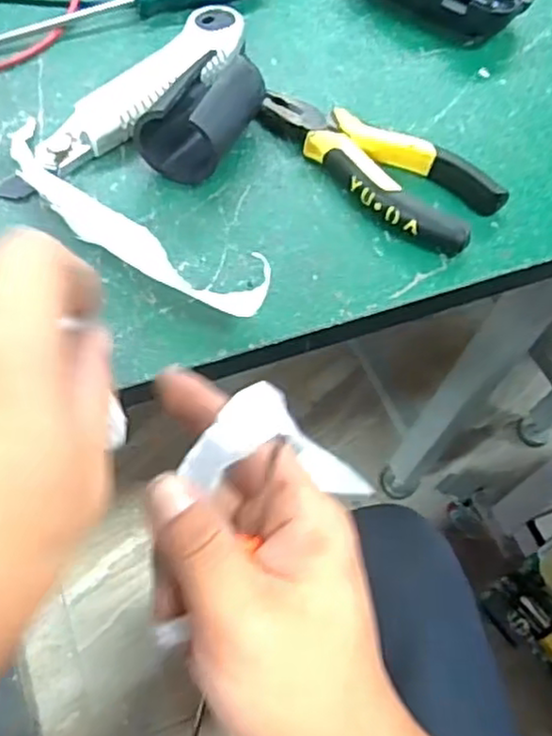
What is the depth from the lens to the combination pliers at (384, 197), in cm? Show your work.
Edges: (260, 108), (469, 235)
True span across the view: about 12.6 cm
Span in pixels = sqrt((469 - 260)^2 + (235 - 108)^2) = 245 px
Focal length: about 690 px
Distance from the camera = focal length * true span / span in pixels = 690 * 12.6 / 245 = 35.5 cm
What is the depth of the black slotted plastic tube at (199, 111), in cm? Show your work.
Edges: (253, 63), (154, 170)
True span across the view: about 7.4 cm
Span in pixels = sqrt((253 - 154)^2 + (170 - 63)^2) = 146 px
Distance from the camera = focal length * true span / span in pixels = 690 * 7.4 / 146 = 35.0 cm
